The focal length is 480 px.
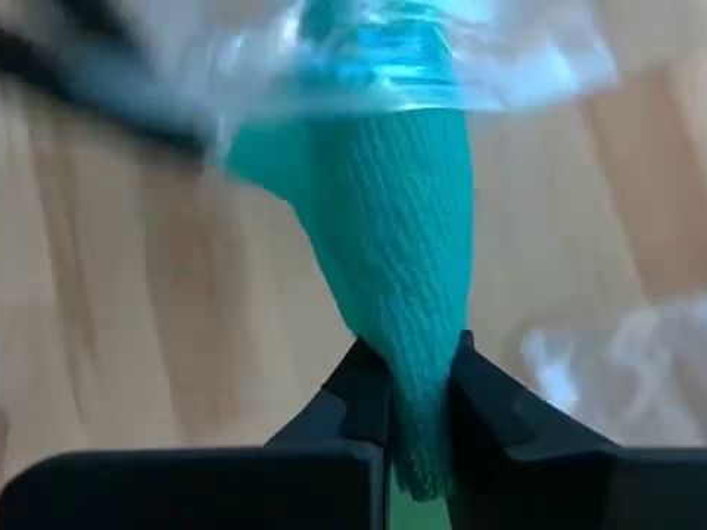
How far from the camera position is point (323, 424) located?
2.51 inches

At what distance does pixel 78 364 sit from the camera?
0.200m

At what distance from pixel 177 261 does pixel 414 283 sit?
0.440 ft

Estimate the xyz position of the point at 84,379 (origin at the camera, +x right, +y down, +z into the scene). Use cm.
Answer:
(-11.1, 4.7, 19.9)

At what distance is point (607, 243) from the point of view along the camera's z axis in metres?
0.160

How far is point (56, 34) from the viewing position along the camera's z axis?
0.330ft

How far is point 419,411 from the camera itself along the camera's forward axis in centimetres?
8.0

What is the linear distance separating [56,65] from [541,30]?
156 millimetres

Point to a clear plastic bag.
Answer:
[432, 66]

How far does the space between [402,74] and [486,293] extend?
0.316ft

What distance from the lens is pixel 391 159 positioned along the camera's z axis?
9.0 cm

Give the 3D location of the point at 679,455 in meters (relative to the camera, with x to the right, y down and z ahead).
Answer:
(0.024, 0.014, 0.035)

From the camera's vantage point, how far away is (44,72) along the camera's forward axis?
0.100 metres

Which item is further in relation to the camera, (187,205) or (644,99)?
(187,205)

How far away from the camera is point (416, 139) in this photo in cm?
9.0

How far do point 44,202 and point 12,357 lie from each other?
0.224 feet

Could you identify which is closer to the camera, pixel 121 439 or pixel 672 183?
pixel 672 183

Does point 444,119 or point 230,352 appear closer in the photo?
point 444,119
